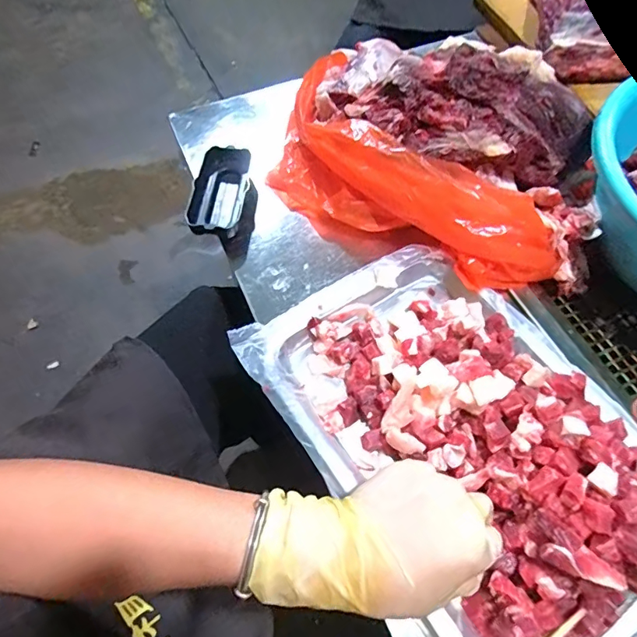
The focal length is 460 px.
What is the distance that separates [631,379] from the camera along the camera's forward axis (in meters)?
0.409

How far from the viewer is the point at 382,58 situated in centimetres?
49.0

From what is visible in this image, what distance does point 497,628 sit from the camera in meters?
0.283

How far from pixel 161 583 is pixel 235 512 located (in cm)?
5.2

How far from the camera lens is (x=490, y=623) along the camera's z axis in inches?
11.24

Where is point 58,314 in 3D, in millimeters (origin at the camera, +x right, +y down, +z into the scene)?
(-599, -10, 1060)

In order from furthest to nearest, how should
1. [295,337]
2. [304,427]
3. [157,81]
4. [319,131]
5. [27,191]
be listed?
[157,81] → [27,191] → [319,131] → [295,337] → [304,427]

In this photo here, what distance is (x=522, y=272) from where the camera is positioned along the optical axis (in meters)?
0.422

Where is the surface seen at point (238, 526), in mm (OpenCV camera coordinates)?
(-44, 116, 256)

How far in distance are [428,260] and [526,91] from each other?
0.178 meters

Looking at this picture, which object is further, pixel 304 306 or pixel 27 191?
pixel 27 191

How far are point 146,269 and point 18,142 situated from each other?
0.650 m

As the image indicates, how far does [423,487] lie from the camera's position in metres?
0.274

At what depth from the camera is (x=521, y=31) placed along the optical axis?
1.951ft

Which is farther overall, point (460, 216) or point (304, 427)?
point (460, 216)

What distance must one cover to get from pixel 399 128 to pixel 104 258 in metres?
0.891

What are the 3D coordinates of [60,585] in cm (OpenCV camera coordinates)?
(-13.6, 14.1, 24.2)

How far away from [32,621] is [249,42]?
66.49 inches

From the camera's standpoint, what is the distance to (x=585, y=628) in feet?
0.895

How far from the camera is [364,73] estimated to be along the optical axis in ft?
1.598

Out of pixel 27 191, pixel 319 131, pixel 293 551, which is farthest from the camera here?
pixel 27 191

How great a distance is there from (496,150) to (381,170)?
0.340 ft

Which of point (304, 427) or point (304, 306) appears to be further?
point (304, 306)
